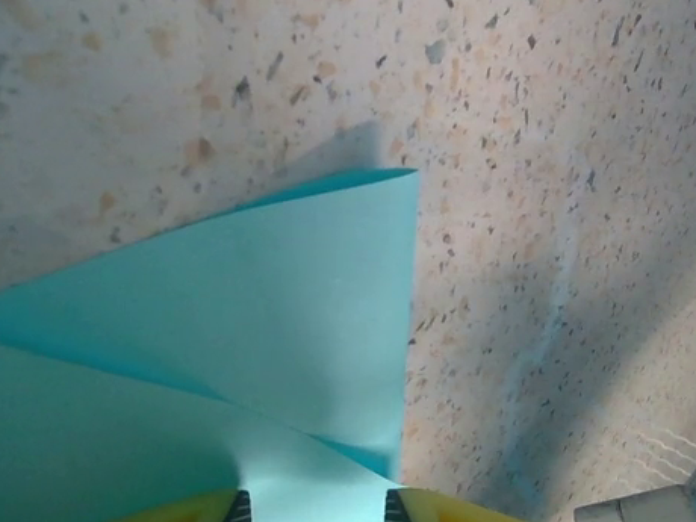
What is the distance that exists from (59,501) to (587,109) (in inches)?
4.92

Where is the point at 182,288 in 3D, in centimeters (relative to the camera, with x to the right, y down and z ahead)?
(-2.0, 0.3, 6.9)

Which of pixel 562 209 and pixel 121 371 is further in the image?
pixel 562 209

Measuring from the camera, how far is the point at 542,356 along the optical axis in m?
0.162

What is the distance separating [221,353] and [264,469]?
2.5 cm

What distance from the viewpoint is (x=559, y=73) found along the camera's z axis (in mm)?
119

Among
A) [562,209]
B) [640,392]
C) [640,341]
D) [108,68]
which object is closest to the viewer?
[108,68]

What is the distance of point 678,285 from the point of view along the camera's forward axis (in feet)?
0.787

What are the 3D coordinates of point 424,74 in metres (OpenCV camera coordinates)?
(0.011, -0.028, 0.091)

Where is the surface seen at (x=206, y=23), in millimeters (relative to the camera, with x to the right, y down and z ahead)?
(-15, -25, 63)

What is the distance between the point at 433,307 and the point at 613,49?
7.1cm

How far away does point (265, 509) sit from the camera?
0.307 feet

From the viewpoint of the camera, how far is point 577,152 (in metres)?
0.136

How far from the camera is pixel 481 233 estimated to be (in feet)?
0.387

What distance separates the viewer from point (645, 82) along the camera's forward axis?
0.151 metres

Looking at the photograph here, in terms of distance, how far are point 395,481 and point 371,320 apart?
0.150 ft

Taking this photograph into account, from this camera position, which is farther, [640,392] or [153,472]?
[640,392]

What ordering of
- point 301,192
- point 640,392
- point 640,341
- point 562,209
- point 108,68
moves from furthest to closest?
point 640,392 → point 640,341 → point 562,209 → point 301,192 → point 108,68

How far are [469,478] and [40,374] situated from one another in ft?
0.405

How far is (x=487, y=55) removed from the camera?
10.1cm

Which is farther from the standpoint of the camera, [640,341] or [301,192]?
[640,341]

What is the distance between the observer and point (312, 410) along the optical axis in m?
0.093

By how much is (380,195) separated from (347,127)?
0.011 m
